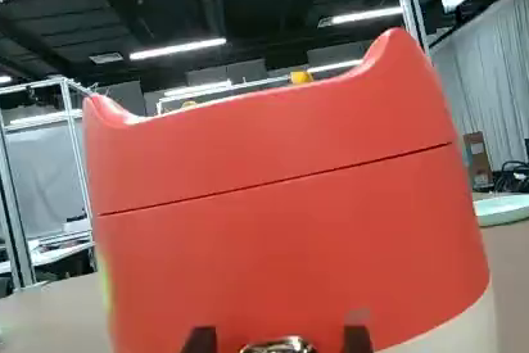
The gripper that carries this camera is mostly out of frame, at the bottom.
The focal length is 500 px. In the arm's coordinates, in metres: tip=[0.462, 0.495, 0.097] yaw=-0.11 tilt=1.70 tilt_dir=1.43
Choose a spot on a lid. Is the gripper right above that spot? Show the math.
Lid: at (263, 130)
Going straight down, the gripper lands at: (282, 345)
Offset right in the image ≈ 0.007 m, after correcting for the viewing angle (in raw pixels, the point is left of the landing spot)
Offset up in the image ≈ 0.002 m
Image right, in the arm's axes = (cos(yaw), sin(yaw)) = (cos(-0.11), sin(-0.11)) = (0.994, -0.110)
Image up, in the arm's axes = (-sin(yaw), cos(yaw)) = (0.110, 0.994)
Move = offset right × image right + offset up × image up = 0.007 × (0.994, -0.110) + 0.002 × (0.110, 0.994) = (0.007, 0.001) m
New position = tip + move = (0.462, 0.495) + (0.007, 0.001) = (0.469, 0.496) m
Distance to move = √(0.007² + 0.001²) = 0.007 m
Lined up (within 0.02 m)? 0.007 < 0.02, so yes
